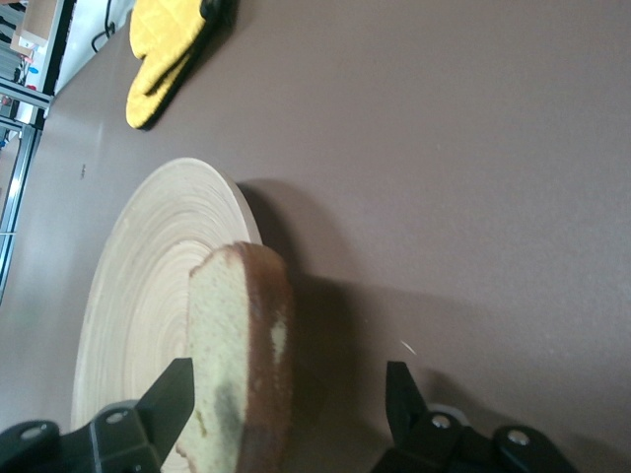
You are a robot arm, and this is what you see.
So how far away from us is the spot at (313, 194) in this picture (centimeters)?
24.4
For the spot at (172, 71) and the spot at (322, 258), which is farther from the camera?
spot at (172, 71)
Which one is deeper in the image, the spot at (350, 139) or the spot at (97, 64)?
spot at (97, 64)
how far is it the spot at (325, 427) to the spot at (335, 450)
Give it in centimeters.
1.2
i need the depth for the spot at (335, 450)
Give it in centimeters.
19.5
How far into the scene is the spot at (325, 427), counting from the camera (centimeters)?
20.3
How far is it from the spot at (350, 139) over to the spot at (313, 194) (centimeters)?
4.1
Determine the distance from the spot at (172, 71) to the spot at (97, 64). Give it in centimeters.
49.2
